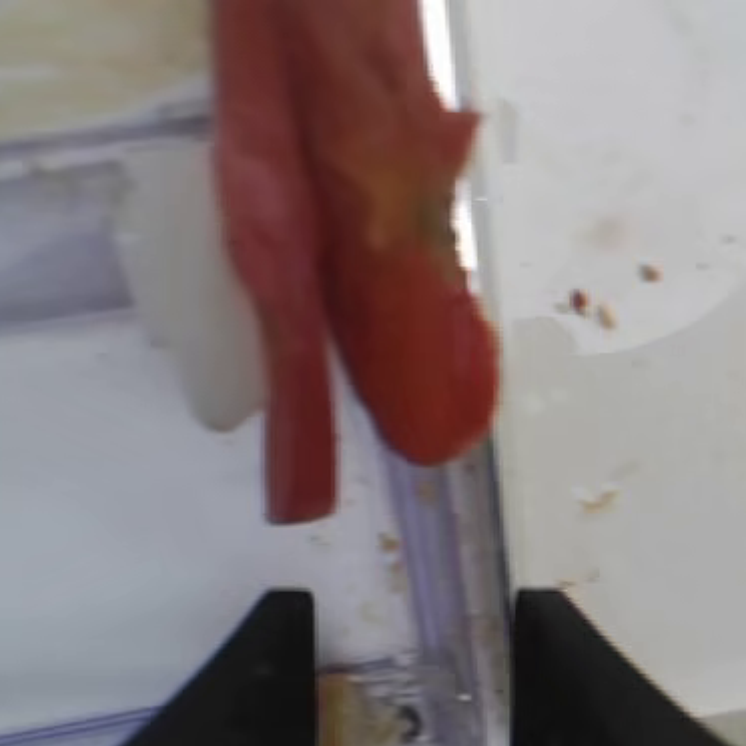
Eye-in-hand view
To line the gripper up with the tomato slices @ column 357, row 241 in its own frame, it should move 0.3in to the left and 1.7in up.
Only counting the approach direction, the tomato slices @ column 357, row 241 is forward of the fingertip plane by 1.8in.
